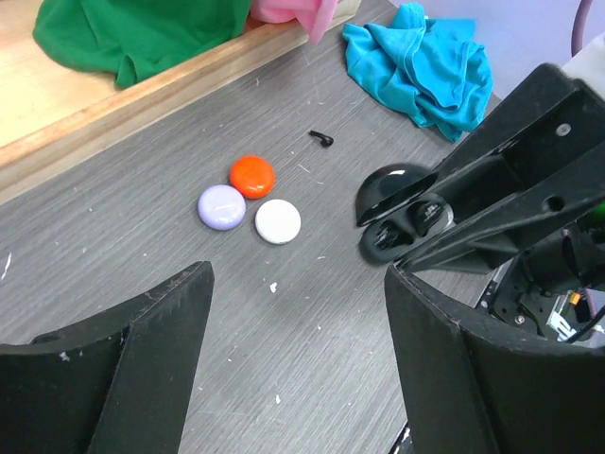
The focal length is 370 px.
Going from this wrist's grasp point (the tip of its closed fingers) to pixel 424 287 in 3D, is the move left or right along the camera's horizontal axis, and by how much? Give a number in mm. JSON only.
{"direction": "right", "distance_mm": 40}

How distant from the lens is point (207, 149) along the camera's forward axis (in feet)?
1.39

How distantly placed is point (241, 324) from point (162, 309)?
276 millimetres

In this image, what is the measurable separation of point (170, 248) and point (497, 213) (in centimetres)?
29.7

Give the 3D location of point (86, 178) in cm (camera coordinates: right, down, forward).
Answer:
(-21.9, -5.1, 37.3)

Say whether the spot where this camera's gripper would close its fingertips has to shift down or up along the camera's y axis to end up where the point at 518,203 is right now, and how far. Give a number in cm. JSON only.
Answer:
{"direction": "up", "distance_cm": 2.9}

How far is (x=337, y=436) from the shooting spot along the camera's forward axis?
347mm

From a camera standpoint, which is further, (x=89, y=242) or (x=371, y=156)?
(x=371, y=156)

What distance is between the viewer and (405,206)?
0.566 feet

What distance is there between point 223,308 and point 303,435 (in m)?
0.14

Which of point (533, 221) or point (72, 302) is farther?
point (72, 302)

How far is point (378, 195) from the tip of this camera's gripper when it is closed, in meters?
0.05

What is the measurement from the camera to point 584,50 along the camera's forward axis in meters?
0.19

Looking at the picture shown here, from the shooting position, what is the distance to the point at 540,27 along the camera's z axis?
22.05 inches

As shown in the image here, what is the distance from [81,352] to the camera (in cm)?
6.2

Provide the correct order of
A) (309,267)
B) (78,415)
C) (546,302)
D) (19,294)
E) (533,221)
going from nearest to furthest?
1. (78,415)
2. (533,221)
3. (19,294)
4. (309,267)
5. (546,302)

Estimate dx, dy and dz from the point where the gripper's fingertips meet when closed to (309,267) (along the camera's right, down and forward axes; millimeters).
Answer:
(10, 25, 255)

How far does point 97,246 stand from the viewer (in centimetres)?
35.1

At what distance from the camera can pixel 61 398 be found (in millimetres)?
57

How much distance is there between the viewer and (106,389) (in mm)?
69

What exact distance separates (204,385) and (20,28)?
1.431 feet

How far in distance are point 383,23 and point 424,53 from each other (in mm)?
124

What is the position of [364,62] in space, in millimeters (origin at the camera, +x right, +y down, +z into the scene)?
(87, -234, 522)

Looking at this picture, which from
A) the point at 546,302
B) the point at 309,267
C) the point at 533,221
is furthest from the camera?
the point at 546,302

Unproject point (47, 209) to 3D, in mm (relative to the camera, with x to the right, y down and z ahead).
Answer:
(-244, -18, 351)

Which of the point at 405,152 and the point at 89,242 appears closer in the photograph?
the point at 89,242

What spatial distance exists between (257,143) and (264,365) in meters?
0.25
